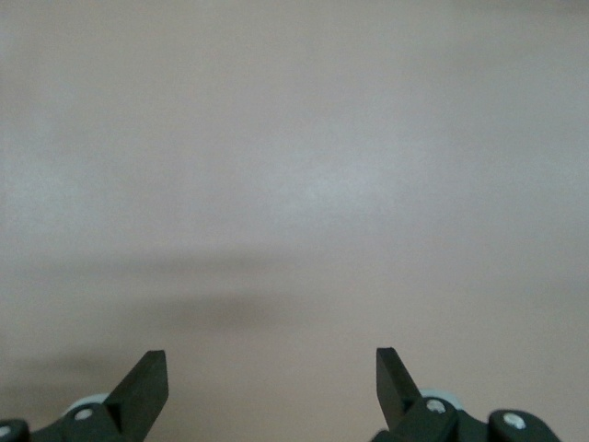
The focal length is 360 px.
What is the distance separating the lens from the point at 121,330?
0.544m

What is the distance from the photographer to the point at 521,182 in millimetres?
559

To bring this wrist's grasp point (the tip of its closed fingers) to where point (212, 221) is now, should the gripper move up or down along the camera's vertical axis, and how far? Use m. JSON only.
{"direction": "up", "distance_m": 0.061}

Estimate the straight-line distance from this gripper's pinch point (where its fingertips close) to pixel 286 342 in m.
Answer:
0.410

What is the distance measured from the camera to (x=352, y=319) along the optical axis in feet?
1.824

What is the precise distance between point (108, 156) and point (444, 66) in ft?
1.750

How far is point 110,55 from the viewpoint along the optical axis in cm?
53.1

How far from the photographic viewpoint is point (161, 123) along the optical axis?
1.761 ft

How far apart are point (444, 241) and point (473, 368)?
0.690 feet

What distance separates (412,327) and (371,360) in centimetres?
8.4

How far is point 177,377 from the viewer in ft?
1.800

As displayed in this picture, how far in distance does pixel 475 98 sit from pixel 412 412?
0.569 metres

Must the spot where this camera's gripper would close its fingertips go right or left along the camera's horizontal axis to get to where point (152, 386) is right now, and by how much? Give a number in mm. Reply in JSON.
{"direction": "left", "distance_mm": 44}

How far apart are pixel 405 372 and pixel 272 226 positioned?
1.419 ft

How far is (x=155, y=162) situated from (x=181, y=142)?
2.00 inches

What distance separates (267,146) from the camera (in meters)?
0.543

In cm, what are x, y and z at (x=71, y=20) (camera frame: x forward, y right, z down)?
(52.7, -33.7, -30.2)

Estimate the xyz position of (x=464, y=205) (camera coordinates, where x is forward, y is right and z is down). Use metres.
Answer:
(0.557, 0.263, -0.026)

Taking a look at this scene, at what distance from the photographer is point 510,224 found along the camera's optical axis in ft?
1.839

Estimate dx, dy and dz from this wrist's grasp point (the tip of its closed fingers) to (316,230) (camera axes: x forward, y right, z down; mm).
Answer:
(386, 41, -47)

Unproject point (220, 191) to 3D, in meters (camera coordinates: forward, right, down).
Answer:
(0.543, -0.116, -0.046)

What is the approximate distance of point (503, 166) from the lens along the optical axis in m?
0.557
